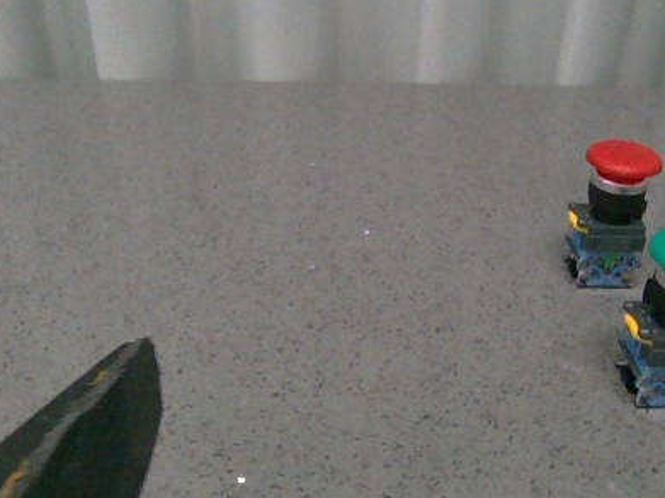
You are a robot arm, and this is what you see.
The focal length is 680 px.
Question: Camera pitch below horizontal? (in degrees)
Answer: 32

